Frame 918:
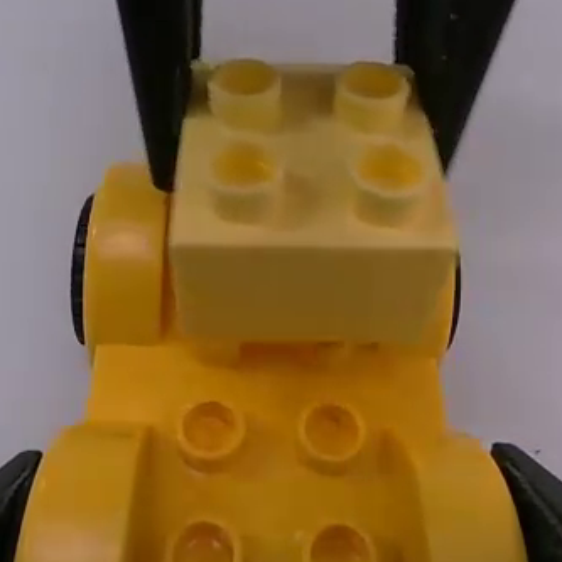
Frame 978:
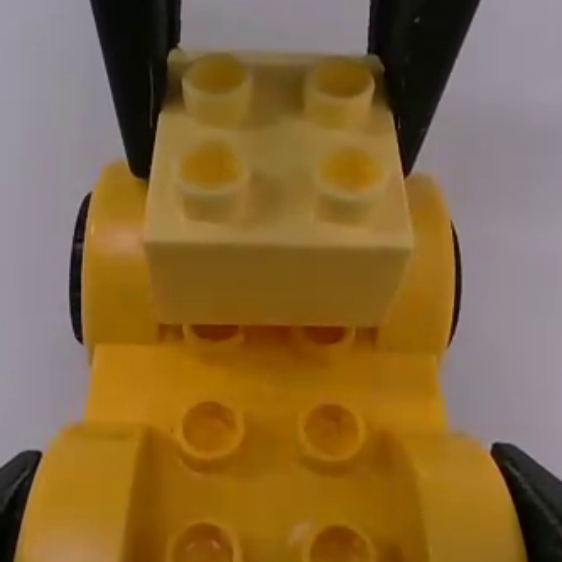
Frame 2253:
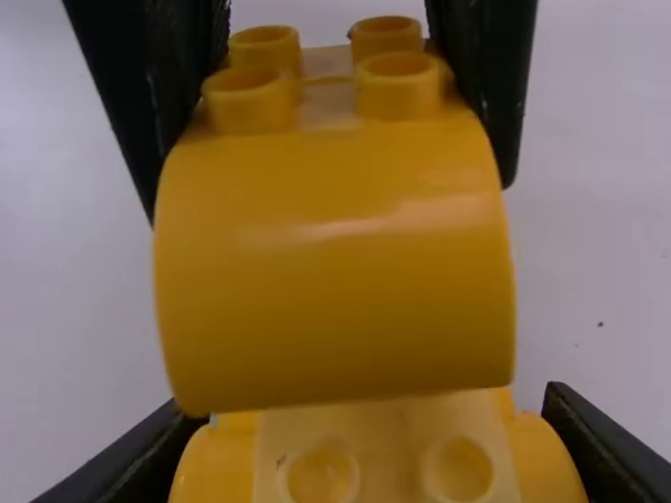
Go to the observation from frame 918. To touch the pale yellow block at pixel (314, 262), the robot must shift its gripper 0.005 meters to the right, 0.038 meters up and 0.002 meters back.
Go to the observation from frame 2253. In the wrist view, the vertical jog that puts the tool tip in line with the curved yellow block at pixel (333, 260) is 0.049 meters up.
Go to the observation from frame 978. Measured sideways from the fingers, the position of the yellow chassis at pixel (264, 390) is 0.001 meters to the left.
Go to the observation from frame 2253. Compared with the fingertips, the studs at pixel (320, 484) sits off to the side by 0.007 meters to the left.
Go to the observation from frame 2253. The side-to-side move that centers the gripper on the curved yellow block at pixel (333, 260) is 0.004 meters to the left.
